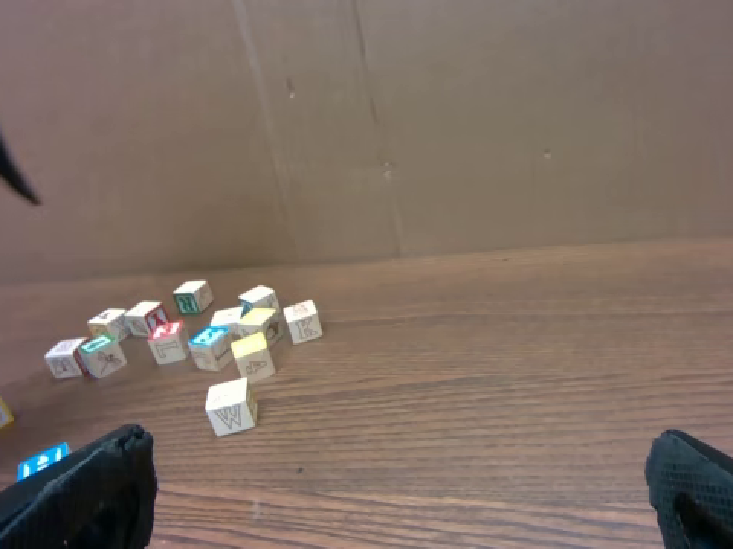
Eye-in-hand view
How far must the jaws travel forward to reach the level of the whitish wooden cube at (231, 406) (inches)? Digits only. 9.0
Relative to the gripper, how far over to the left or right is the whitish wooden cube at (231, 406) (inches)? Digits only. Positive means right. -5.5
